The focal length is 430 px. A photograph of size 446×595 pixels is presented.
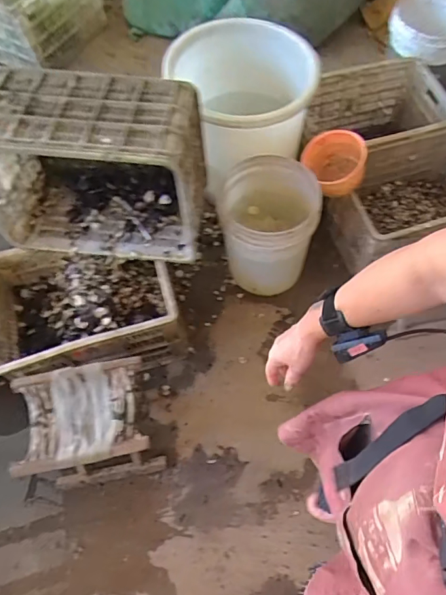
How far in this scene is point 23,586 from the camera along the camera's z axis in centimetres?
120.3

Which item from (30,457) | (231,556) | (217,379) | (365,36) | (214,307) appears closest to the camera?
(30,457)

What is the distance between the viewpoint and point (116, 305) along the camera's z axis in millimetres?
1328

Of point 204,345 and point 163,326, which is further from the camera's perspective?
point 204,345

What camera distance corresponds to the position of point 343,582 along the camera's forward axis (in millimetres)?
617

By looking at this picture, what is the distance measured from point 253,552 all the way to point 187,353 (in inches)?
25.92

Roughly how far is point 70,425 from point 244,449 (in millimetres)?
526

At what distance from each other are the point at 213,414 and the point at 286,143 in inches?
34.47

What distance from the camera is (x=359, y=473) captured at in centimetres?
48.5

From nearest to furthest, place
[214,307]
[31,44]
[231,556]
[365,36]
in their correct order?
[231,556]
[214,307]
[365,36]
[31,44]

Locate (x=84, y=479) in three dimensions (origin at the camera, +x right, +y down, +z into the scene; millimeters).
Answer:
(-409, 549, 1310)

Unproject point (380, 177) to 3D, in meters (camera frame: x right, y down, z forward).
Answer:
(0.566, -0.423, 1.539)

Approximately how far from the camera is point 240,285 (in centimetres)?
163.4

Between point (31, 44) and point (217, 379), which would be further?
point (31, 44)

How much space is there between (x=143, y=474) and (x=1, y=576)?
455 millimetres

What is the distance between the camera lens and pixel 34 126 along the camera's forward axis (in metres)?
1.120

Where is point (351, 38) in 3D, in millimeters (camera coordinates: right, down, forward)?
(564, -1115, 1932)

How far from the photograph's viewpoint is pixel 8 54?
2434 mm

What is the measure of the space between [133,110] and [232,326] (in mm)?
750

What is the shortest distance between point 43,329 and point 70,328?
0.140 m

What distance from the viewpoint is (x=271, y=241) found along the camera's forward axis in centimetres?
128.6

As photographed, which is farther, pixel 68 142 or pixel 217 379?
pixel 217 379

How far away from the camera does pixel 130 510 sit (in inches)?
50.07
